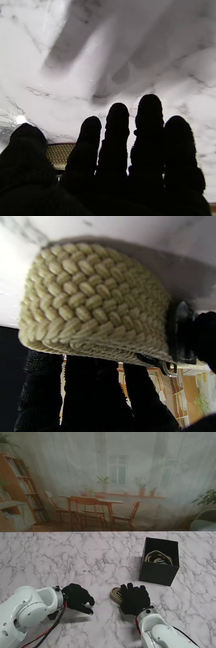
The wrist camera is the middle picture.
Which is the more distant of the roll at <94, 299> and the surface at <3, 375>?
the surface at <3, 375>
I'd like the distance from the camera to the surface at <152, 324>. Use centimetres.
about 6.4 centimetres
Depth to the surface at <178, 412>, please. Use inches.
about 31.6 inches
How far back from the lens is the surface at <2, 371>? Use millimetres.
about 162 millimetres
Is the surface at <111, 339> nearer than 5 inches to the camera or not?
yes
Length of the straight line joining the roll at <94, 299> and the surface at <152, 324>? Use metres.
about 0.026 metres
